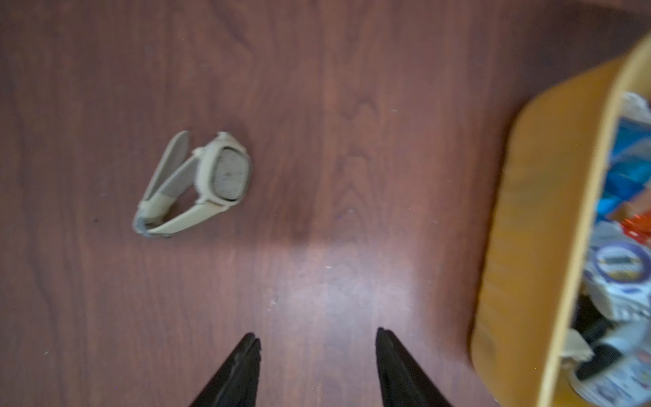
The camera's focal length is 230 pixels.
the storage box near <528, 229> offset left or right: 124 millimeters right.
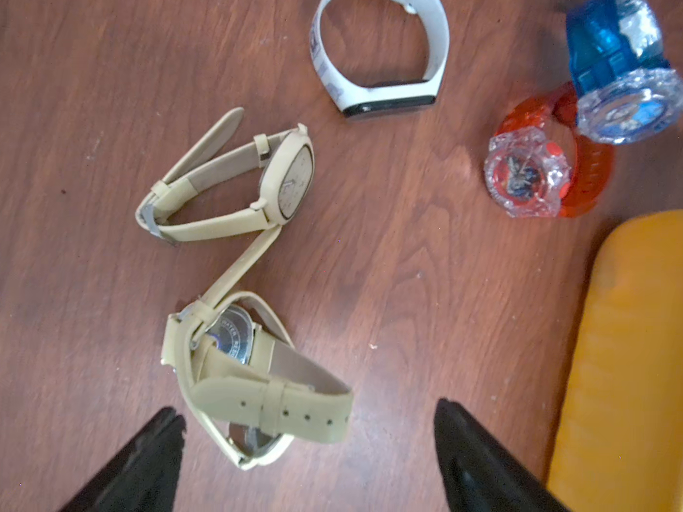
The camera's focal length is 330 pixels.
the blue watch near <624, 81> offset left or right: 134 millimeters right.
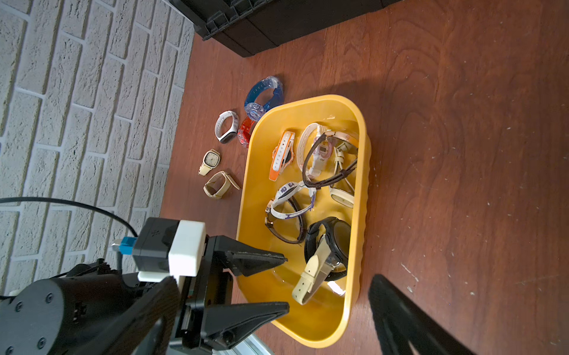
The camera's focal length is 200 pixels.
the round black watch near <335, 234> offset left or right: 63 millimeters right.
